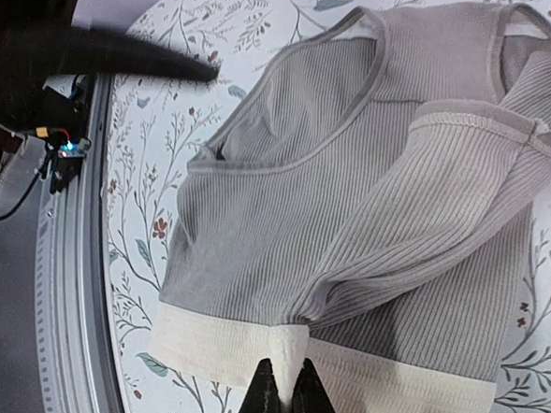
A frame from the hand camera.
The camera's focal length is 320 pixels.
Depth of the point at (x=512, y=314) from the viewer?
9.7cm

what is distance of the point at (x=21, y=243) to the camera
36.8cm

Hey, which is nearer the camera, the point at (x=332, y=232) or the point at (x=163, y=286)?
The point at (x=332, y=232)

